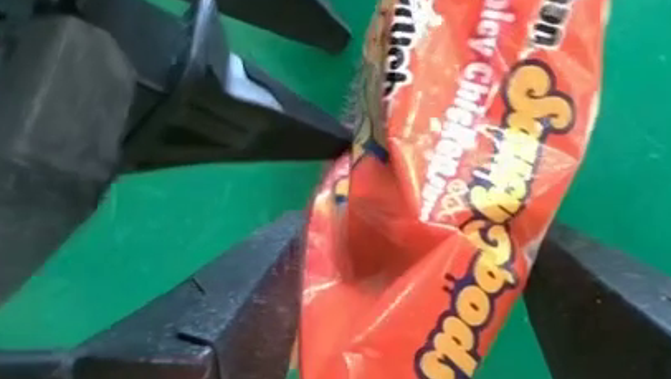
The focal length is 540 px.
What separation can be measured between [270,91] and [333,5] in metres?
0.076

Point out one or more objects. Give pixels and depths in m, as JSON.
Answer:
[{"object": "orange-red Maruchan noodle packet", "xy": [483, 101], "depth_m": 0.091}]

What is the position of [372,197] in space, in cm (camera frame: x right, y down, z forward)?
(0.7, 0.1, 9.7)

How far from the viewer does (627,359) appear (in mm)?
69

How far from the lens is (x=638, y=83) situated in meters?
0.150

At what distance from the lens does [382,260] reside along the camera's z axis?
97mm

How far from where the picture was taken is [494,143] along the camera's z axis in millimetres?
90

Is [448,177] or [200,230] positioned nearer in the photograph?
[448,177]

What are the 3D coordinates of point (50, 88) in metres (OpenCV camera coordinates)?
(-0.046, -0.017, 0.090)

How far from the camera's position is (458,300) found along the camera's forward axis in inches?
3.44

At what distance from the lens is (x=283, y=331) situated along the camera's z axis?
9.0cm

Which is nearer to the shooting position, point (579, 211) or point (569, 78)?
point (569, 78)

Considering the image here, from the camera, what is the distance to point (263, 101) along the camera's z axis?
0.146 meters

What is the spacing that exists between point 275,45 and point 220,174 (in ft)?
0.187

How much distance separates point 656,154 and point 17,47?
6.11 inches

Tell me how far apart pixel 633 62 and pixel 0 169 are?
0.520ft

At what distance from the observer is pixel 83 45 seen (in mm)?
96

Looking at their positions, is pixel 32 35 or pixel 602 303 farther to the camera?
pixel 32 35
